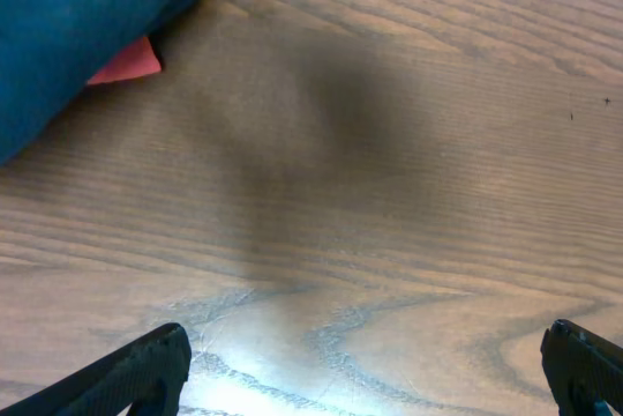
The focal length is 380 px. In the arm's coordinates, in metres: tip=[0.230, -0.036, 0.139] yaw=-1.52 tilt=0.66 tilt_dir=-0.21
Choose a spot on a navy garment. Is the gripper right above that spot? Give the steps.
Navy garment: pixel (60, 36)
Spot straight below the gripper: (319, 302)
Gap right in the image ≈ -0.114 m
Gap up in the image ≈ 0.109 m
Image right, in the arm's axes = (cos(yaw), sin(yaw)) = (cos(-1.52), sin(-1.52)) = (0.051, -0.999)
Image up, in the arm's axes = (-sin(yaw), cos(yaw)) = (0.999, 0.051)
Move = gap right × image right + gap up × image up = -0.114 × (0.051, -0.999) + 0.109 × (0.999, 0.051) = (0.103, 0.119) m
New position = tip + move = (0.230, -0.036) + (0.103, 0.119) = (0.333, 0.083) m
Length of the move = √(0.103² + 0.119²) = 0.157 m
Lined up (within 0.02 m)? 0.157 ≥ 0.02, so no
